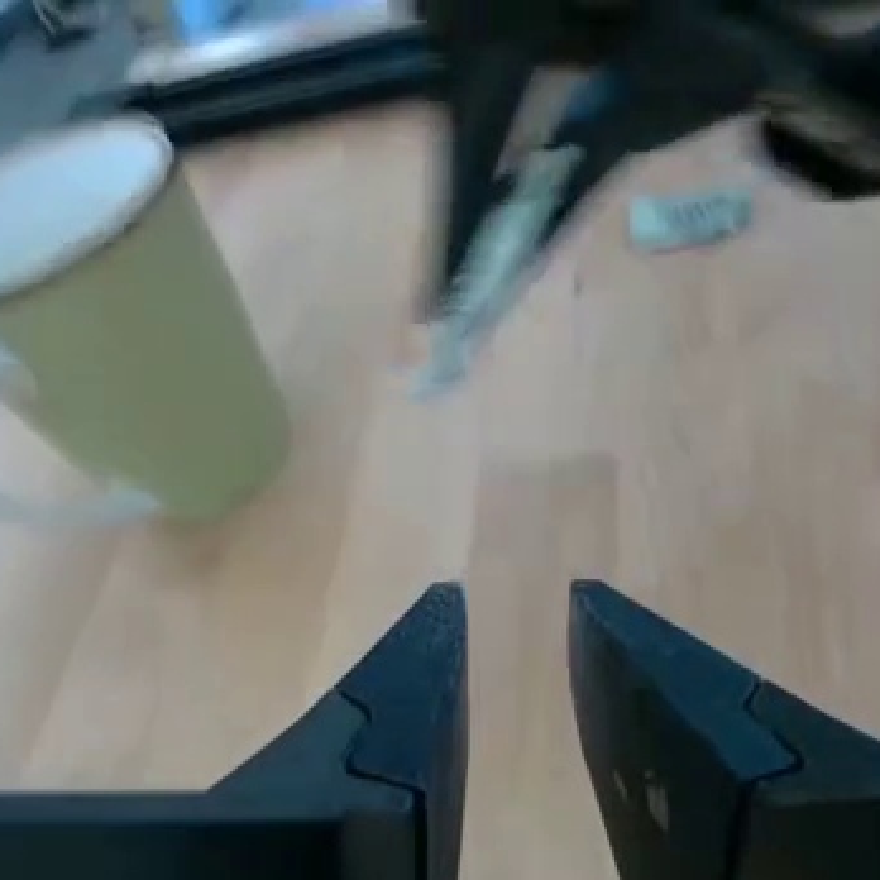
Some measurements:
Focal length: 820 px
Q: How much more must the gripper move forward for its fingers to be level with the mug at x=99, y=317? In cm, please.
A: 13.8 cm
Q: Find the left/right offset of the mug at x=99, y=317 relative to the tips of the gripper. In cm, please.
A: left by 10.7 cm
